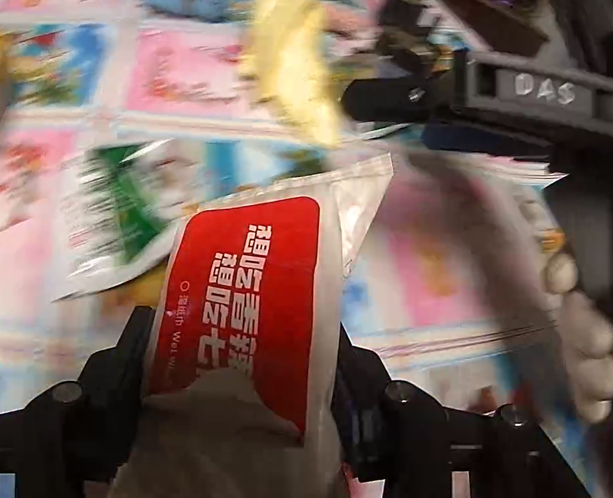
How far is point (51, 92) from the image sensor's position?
208mm

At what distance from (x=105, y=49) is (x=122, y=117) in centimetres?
9.0

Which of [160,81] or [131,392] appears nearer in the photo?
[131,392]

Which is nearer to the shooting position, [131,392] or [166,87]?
[131,392]

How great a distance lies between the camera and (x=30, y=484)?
0.150 feet

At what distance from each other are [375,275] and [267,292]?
12.1 cm

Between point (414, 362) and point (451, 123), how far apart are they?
11.2cm

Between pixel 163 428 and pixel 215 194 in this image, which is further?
pixel 215 194

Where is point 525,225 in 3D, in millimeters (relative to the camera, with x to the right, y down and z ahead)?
(183, -15, 298)

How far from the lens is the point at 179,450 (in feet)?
0.266

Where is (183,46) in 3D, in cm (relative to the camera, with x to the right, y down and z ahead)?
(-9.4, -16.3, 28.3)

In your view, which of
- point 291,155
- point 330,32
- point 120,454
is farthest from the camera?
point 330,32

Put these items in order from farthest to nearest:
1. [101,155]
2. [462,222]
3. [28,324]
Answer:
[462,222] → [101,155] → [28,324]

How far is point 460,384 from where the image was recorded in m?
0.190

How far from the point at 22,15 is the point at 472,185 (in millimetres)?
418

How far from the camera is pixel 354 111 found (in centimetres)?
16.5

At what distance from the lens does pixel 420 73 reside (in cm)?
28.7

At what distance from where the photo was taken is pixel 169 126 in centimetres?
22.4

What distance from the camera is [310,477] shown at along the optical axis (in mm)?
80

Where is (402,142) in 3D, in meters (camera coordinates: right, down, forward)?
(0.077, -0.081, 0.299)

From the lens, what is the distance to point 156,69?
0.253m

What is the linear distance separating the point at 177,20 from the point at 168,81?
10.8 cm

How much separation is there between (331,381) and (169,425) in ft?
0.130
